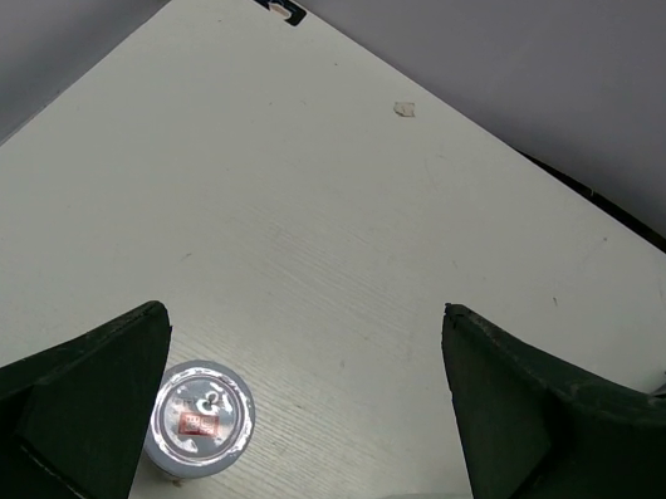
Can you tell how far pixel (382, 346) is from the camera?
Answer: 16.8 inches
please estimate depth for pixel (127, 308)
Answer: 14.2 inches
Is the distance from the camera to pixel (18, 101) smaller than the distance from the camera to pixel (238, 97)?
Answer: yes
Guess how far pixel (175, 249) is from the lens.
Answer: 15.5 inches
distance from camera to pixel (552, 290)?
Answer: 20.9 inches
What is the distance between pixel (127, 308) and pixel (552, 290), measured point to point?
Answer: 16.7 inches
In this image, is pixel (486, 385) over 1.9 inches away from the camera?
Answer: yes
